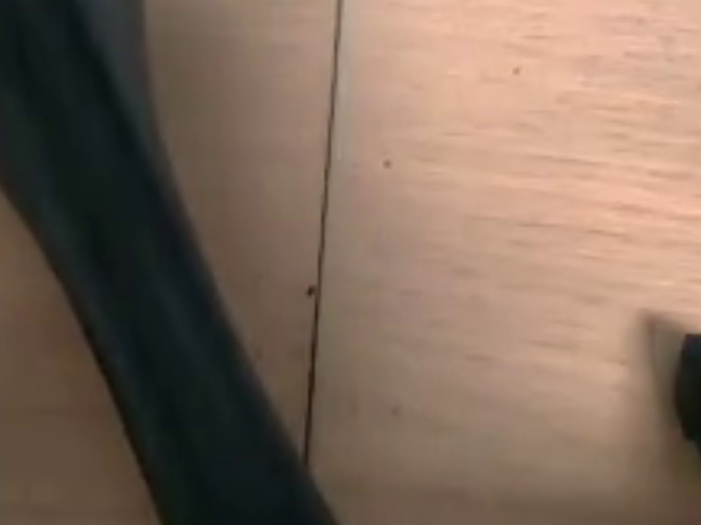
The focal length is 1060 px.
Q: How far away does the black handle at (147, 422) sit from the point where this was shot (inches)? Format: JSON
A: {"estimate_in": 4.8}
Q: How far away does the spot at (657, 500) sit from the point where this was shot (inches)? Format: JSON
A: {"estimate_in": 5.4}
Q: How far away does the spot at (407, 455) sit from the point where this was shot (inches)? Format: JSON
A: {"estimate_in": 5.4}
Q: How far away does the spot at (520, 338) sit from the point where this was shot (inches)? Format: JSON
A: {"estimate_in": 5.7}
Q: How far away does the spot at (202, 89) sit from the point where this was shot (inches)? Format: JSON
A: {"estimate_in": 6.0}
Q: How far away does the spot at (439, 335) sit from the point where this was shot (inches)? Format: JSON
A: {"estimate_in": 5.6}
